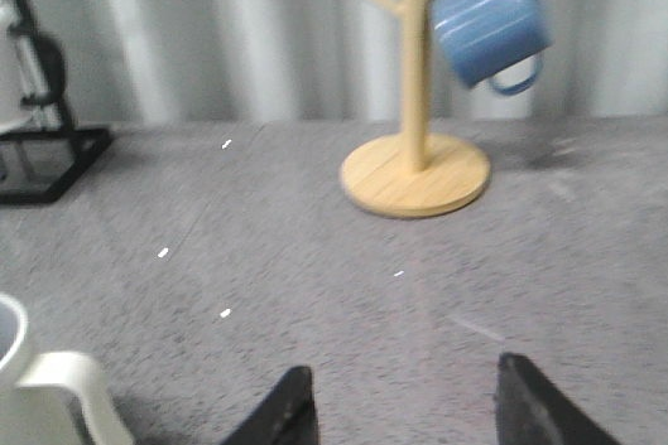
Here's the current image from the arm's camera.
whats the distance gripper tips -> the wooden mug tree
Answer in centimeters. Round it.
42 cm
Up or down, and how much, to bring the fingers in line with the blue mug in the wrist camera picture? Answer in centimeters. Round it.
6 cm up
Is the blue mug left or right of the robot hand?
Right
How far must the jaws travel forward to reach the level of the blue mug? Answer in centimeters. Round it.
35 cm
